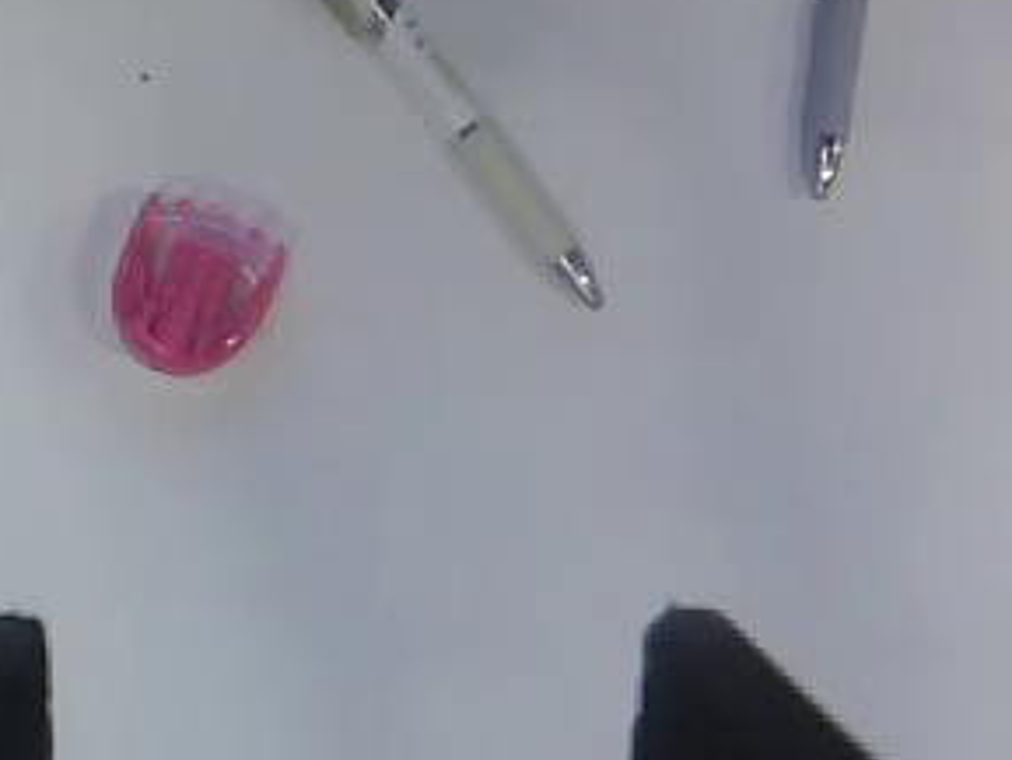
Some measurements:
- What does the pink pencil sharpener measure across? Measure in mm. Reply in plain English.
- From the image, the width of the pink pencil sharpener is estimated at 37 mm.
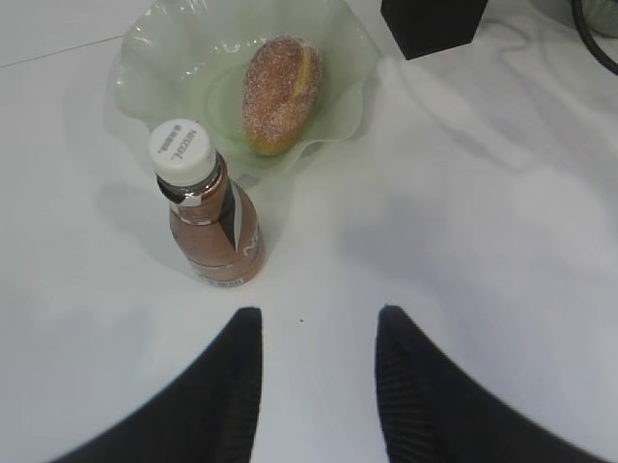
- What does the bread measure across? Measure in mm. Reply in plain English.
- From the image, the width of the bread is estimated at 58 mm.
